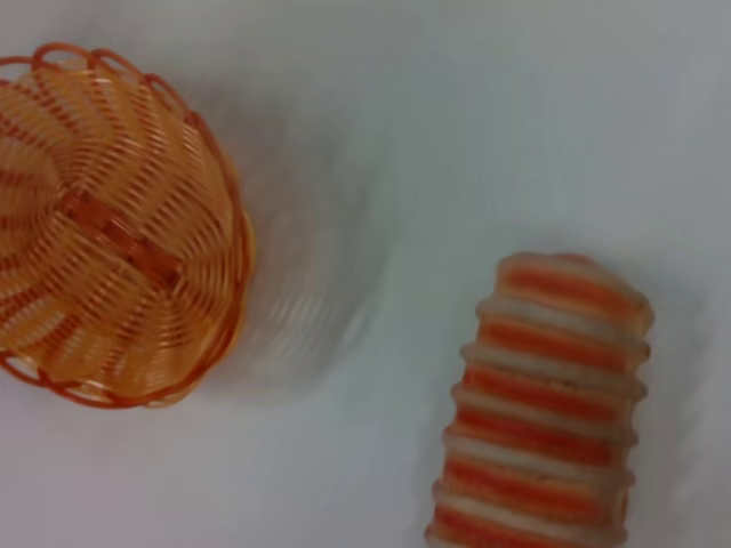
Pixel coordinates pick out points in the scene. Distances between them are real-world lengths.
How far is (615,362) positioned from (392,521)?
4.11 inches

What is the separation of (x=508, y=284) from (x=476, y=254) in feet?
0.122

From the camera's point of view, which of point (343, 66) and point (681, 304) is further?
point (343, 66)

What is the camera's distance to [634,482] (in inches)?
8.93

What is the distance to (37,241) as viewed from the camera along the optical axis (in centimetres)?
32.9

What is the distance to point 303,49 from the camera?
321mm

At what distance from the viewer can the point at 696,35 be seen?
266 millimetres

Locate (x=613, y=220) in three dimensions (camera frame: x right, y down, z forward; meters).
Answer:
(0.091, -0.021, 0.261)

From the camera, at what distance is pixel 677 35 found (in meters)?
0.268

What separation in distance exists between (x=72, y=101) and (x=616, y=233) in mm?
251

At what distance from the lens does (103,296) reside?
313 mm

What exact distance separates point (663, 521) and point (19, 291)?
0.279 metres

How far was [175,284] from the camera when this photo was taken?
0.303 m

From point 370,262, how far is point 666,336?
11.6cm

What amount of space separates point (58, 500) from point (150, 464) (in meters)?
0.049

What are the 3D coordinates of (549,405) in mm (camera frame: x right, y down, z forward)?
(56, 41, 221)

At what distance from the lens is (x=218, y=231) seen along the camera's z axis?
303 millimetres

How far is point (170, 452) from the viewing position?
0.985 ft

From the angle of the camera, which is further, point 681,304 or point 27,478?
point 27,478

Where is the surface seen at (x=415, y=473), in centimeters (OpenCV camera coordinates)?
(1.6, 7.6, 26.5)

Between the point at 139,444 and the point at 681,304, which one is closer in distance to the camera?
the point at 681,304
